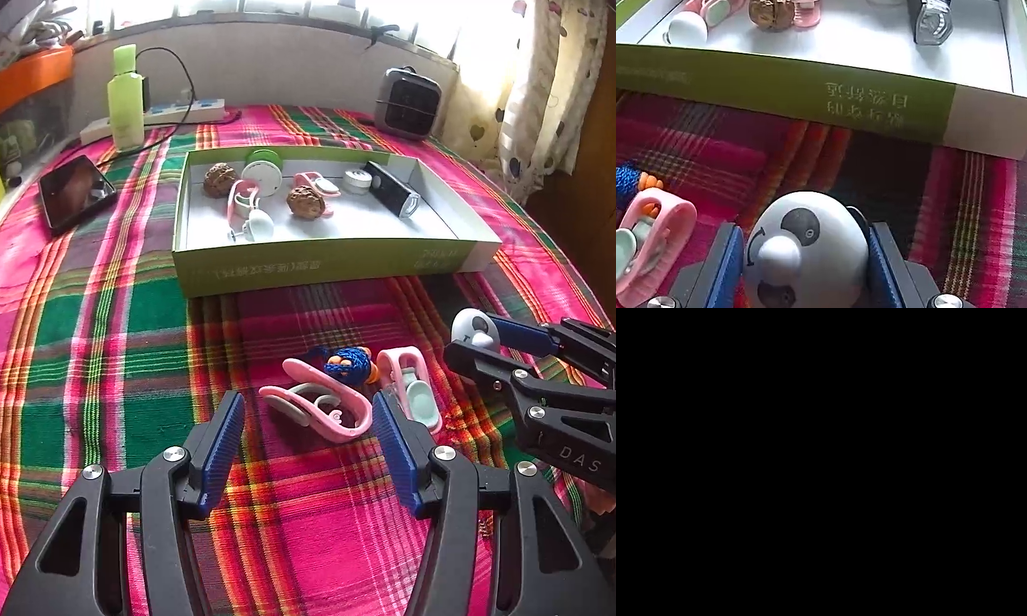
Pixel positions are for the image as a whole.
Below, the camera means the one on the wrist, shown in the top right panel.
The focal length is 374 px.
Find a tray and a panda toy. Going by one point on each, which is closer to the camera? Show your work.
Tray: pixel (984, 121), depth ≈ 13.6 cm
Panda toy: pixel (803, 261), depth ≈ 10.5 cm
Compare the depths: 10.5 < 13.6
Closer: panda toy
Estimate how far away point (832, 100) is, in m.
0.157
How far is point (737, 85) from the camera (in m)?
0.169
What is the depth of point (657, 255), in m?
0.125
